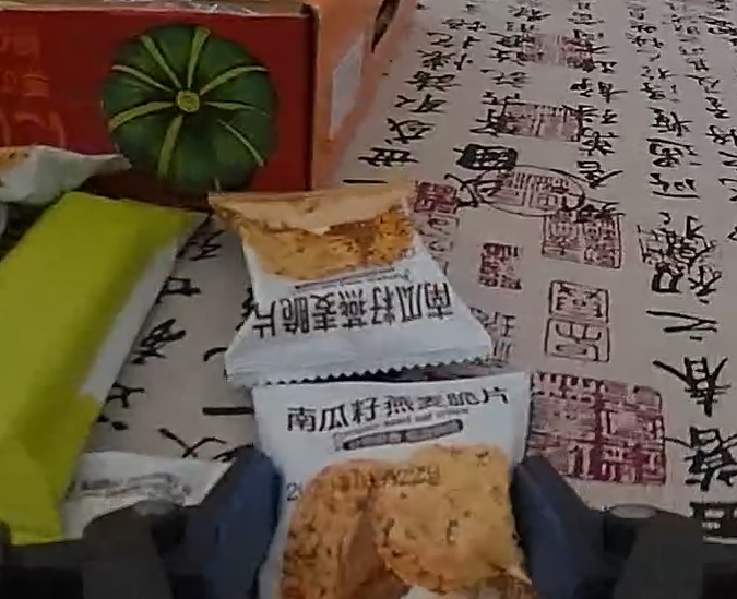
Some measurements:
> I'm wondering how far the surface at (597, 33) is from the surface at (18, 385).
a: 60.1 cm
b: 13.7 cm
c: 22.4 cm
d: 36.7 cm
d
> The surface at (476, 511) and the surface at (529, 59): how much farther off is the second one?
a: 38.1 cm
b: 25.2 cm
b
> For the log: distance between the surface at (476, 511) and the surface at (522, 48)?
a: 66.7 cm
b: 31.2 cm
b
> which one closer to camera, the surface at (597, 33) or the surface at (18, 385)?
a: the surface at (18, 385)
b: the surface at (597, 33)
a
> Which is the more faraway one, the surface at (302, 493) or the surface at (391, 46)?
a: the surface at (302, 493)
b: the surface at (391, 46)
b
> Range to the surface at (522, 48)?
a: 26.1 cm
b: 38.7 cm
b
